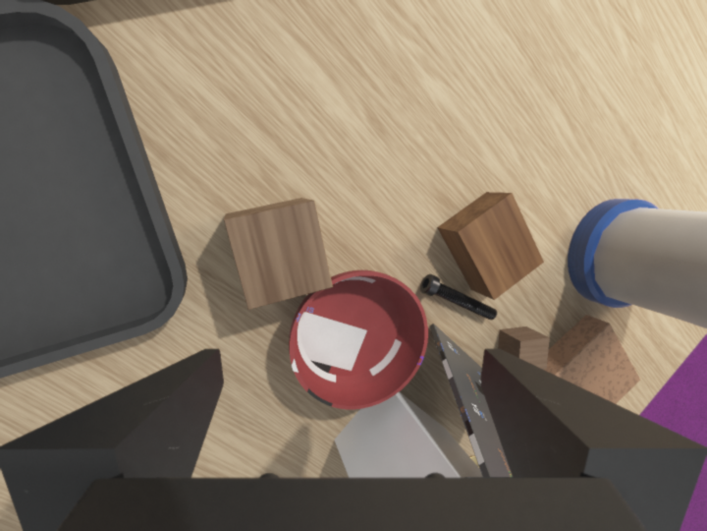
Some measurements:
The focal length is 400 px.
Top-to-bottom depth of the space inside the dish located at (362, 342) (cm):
2.6 centimetres
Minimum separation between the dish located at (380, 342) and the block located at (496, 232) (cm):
4.7 centimetres
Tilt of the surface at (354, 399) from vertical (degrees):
7 deg
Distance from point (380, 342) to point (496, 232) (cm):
11.2 centimetres
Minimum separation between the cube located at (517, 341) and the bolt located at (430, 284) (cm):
1.9 centimetres
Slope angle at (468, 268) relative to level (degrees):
90 deg
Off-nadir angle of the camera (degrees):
20 deg
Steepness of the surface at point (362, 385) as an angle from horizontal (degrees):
66 deg
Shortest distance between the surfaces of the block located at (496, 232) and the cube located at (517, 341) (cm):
4.5 centimetres
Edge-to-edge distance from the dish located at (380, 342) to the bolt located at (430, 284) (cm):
1.6 centimetres
